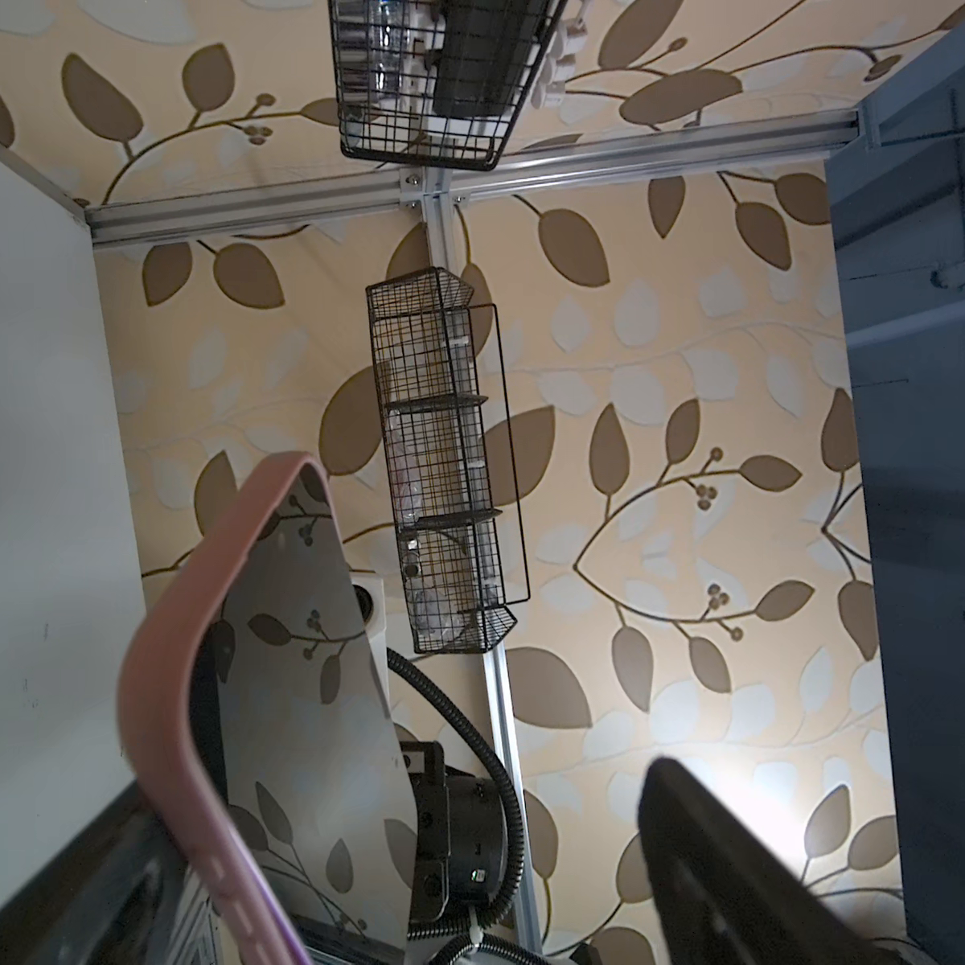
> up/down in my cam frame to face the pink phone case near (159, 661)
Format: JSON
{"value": "up"}
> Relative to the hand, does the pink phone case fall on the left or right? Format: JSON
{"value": "left"}
